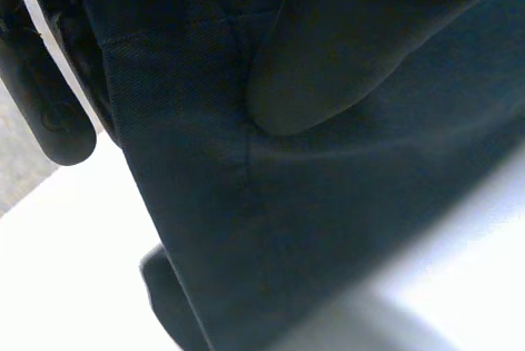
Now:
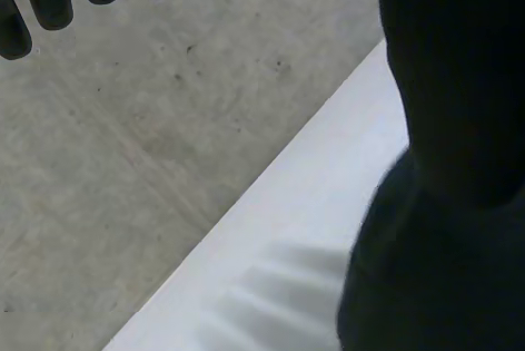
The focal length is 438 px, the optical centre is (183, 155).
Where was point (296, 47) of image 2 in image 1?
out of view
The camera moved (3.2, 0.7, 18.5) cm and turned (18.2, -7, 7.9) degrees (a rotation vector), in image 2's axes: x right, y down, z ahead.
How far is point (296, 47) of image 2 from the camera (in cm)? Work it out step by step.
In image 1: out of view, so can't triangulate
Depth by eye: about 56.7 cm
